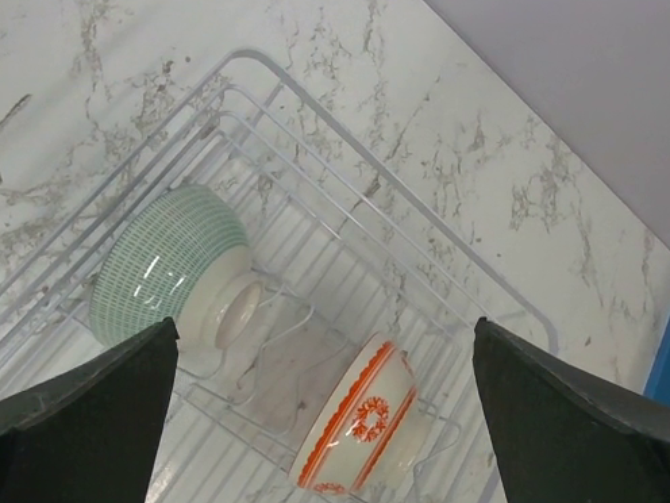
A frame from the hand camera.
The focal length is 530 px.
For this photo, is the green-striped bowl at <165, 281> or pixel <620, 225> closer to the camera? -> the green-striped bowl at <165, 281>
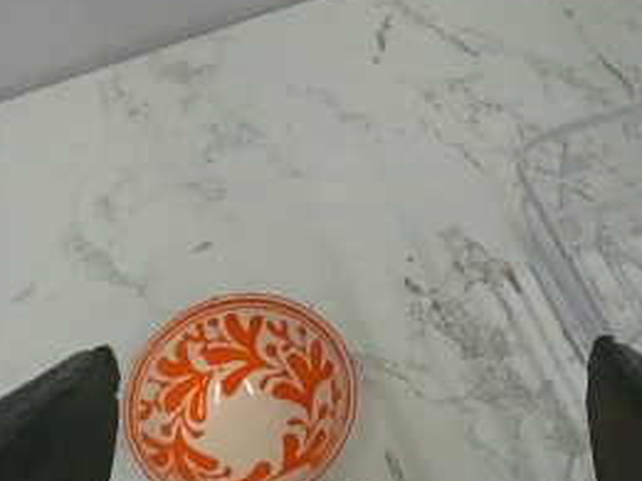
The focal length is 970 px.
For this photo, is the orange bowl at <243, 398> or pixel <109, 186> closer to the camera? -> the orange bowl at <243, 398>
